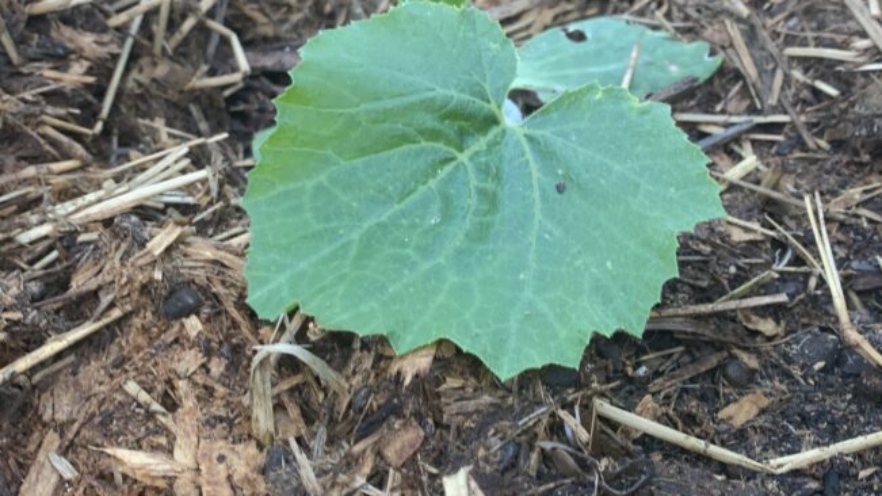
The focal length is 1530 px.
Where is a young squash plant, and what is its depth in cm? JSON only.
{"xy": [473, 179], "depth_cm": 30.4}
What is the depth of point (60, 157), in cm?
35.3
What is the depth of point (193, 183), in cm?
34.9
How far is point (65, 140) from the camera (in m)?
0.354
